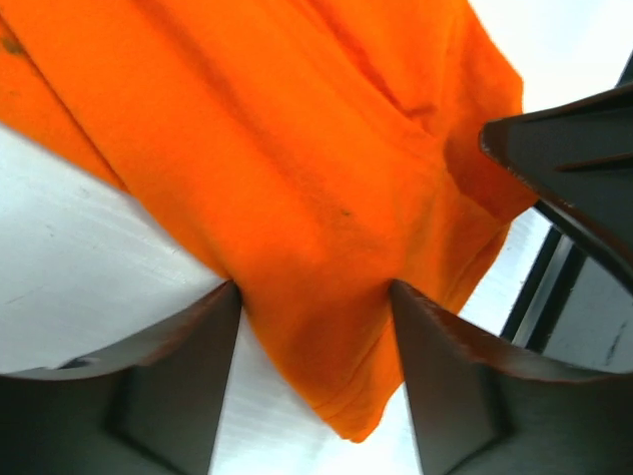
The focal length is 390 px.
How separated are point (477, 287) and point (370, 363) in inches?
3.25

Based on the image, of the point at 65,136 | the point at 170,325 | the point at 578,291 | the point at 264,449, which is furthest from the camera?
the point at 578,291

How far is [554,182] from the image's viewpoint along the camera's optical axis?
139mm

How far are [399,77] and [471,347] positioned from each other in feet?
0.380

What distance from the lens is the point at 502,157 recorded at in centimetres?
15.4

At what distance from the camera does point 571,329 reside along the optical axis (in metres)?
0.245

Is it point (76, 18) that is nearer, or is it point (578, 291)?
point (76, 18)

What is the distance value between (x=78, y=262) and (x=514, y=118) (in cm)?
16.8

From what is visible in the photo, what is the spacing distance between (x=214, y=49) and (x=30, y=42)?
50 mm

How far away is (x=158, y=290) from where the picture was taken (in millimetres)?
140

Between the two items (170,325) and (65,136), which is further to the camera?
(65,136)

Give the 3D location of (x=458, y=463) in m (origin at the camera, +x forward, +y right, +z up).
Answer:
(0.079, 0.029, -0.046)

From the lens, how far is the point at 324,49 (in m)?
0.147

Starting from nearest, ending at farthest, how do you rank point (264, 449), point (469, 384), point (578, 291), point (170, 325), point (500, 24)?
point (469, 384)
point (170, 325)
point (264, 449)
point (500, 24)
point (578, 291)

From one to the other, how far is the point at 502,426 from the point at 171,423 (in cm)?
6.5

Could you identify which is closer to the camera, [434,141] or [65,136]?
[65,136]

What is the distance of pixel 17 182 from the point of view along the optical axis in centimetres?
11.9

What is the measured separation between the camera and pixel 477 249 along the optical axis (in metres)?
0.182

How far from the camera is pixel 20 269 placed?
12.1 centimetres

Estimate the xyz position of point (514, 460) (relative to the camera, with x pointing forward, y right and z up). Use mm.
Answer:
(62, 32, -36)

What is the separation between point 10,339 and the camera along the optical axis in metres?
0.122

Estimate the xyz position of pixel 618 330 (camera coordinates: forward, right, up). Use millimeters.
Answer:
(262, 205, -63)

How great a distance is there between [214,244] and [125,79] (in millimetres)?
57
